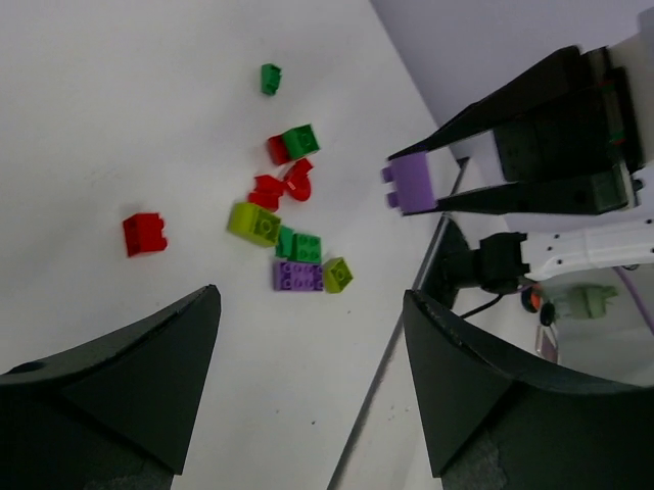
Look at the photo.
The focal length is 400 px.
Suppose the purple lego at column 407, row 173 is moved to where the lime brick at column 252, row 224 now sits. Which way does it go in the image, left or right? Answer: left
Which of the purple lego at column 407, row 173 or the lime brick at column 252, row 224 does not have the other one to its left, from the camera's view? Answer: the lime brick
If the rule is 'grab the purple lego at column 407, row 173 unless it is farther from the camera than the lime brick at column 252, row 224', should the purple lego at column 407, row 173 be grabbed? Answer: yes
